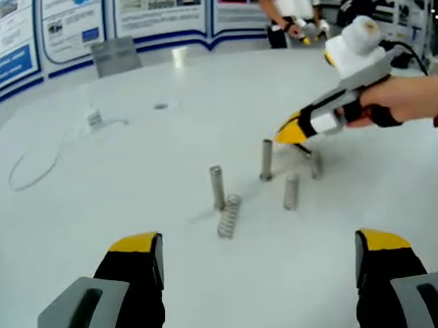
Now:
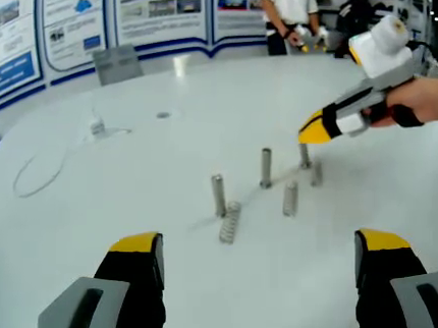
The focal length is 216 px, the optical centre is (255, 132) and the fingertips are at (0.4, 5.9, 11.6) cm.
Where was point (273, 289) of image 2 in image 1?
[273, 286]
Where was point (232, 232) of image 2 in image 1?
[231, 226]
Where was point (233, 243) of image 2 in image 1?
[233, 238]
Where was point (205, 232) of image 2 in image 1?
[204, 226]
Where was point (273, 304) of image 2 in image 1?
[273, 301]
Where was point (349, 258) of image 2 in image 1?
[349, 257]
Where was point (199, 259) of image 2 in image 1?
[197, 254]
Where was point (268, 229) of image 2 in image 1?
[268, 223]
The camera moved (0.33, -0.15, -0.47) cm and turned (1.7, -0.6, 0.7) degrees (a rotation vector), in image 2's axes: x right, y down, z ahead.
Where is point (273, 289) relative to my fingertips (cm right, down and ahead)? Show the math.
Same point in image 1: (273, 286)
Lens distortion: too large to triangulate
Depth ≈ 15.9 cm
Right of the camera ≈ 1.7 cm
Down from the camera ≈ 14.3 cm
From the fingertips = (right, down, depth) - fingertips = (1.7, 14.3, 15.9) - (0.4, 5.9, 11.6) = (1.3, 8.4, 4.3) cm
Is that point where the fingertips would close? no
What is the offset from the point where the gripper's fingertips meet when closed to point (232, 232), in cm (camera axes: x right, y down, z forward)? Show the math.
Same point in image 1: (231, 226)
Lens distortion: small
With the camera's turn undone = (231, 226) rotated by (-1.7, 0.6, -0.7) degrees = (234, 234)
Disparity in x = 234 - 232 = 2 px, too small to triangulate
Depth ≈ 22.0 cm
Right of the camera ≈ -2.6 cm
Down from the camera ≈ 11.0 cm
From the fingertips = (right, down, depth) - fingertips = (-2.6, 11.0, 22.0) - (0.4, 5.9, 11.6) = (-3.0, 5.1, 10.4) cm
Is that point where the fingertips would close? no
